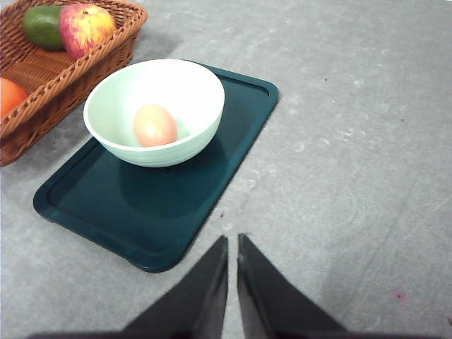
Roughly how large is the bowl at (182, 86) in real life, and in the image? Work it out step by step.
True size: about 12.2 cm
Edge pixels: (83, 113), (222, 113)
Apparent size = 222 - 83 = 139 px
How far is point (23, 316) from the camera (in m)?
0.249
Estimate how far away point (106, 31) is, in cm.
39.1
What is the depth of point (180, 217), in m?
0.294
